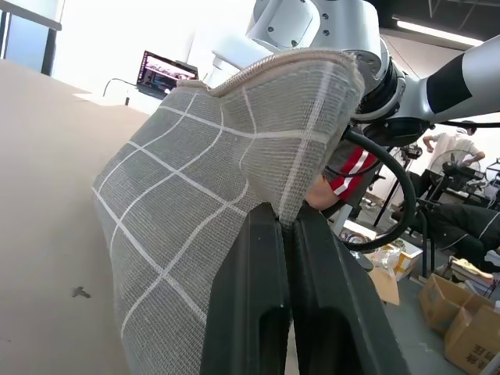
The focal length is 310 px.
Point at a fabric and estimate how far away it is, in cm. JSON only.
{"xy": [223, 150], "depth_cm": 15.2}
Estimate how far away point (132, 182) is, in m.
0.18
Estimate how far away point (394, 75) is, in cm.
31.0
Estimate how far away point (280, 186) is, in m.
0.09
